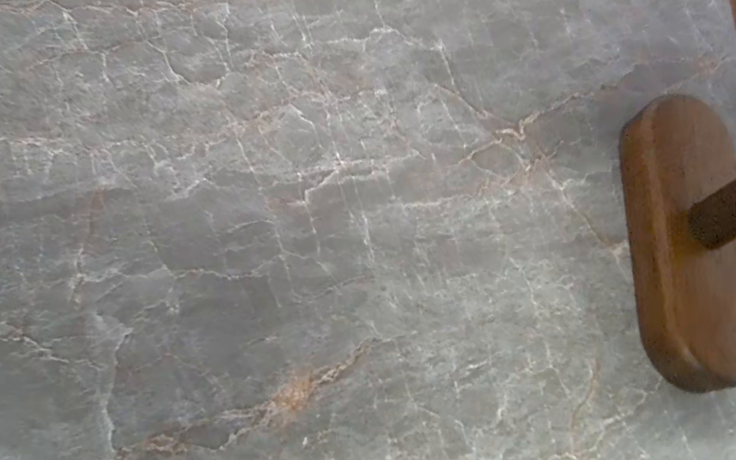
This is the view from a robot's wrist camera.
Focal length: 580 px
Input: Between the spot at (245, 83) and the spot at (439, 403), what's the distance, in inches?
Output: 5.8in
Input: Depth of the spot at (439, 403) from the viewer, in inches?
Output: 8.6in
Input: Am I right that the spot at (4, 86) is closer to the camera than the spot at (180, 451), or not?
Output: no
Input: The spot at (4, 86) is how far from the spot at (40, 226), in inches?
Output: 2.2in
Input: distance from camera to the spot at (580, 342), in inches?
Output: 9.4in
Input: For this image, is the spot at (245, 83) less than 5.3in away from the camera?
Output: no
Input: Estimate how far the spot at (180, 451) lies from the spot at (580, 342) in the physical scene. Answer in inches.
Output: 6.4in
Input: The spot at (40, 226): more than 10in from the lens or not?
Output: no
